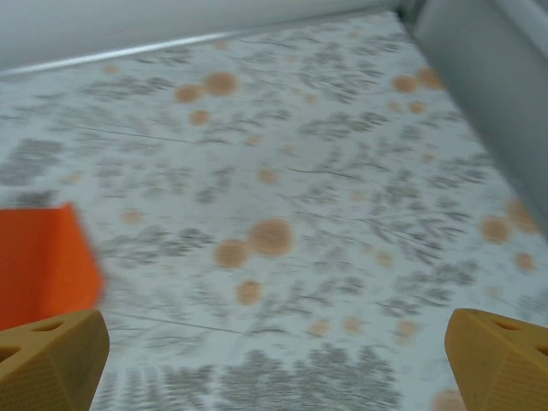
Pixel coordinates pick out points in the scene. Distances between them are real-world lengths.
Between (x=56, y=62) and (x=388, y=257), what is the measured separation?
17.43 inches

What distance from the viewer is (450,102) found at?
0.405 m

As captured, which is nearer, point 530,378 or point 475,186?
point 530,378

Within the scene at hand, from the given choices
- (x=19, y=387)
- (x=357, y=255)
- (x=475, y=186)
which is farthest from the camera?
(x=475, y=186)

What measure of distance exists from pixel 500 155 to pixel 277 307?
29.9 centimetres

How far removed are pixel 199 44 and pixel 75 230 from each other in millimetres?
274

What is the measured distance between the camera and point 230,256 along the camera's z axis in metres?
0.312

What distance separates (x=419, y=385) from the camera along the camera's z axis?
0.271m

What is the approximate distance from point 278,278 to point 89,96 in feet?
0.992

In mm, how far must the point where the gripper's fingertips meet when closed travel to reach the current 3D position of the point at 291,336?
206

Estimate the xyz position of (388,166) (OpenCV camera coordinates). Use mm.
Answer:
(122, -41, 361)

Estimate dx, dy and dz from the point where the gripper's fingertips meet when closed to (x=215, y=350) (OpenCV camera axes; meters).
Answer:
(-0.050, 0.086, 0.183)

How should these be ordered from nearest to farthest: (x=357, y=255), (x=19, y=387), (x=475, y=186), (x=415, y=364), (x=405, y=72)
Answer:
(x=19, y=387)
(x=415, y=364)
(x=357, y=255)
(x=475, y=186)
(x=405, y=72)

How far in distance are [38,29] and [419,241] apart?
0.490 m

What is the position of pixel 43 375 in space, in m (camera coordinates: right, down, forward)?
(-0.049, 0.036, 0.071)

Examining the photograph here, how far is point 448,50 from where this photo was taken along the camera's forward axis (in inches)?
18.32

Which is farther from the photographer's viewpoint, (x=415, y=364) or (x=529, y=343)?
(x=415, y=364)

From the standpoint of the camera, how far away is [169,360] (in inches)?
10.72

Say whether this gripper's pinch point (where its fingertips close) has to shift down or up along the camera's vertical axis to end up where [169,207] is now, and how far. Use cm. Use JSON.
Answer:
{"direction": "up", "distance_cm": 3.1}

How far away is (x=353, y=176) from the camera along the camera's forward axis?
1.162 feet

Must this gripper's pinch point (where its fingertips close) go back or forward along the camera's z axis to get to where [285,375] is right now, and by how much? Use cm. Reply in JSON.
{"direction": "forward", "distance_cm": 17.7}

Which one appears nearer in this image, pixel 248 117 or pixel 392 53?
pixel 248 117

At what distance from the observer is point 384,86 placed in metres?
0.412

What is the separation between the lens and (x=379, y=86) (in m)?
0.412

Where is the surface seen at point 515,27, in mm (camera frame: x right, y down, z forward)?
(270, -199, 377)

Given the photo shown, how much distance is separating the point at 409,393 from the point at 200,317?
0.181 meters

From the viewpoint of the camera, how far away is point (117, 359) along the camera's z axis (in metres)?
0.271
